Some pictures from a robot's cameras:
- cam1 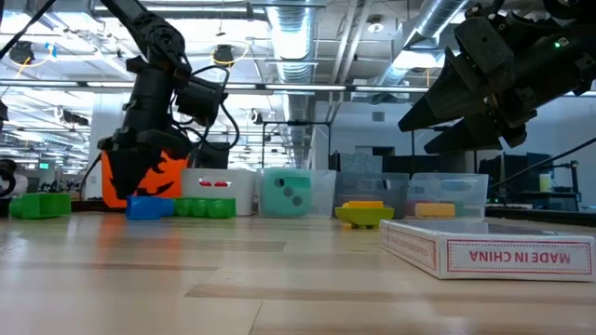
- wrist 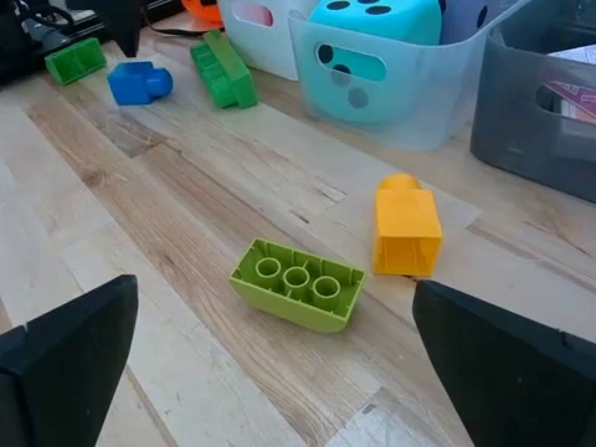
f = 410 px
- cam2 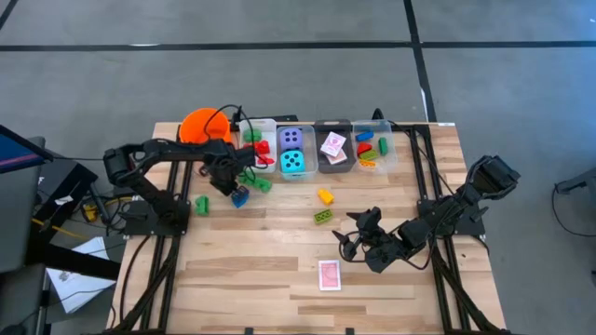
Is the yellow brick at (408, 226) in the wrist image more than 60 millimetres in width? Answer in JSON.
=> {"result": false}
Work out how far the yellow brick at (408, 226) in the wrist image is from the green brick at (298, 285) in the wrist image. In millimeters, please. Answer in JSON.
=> {"result_mm": 64}
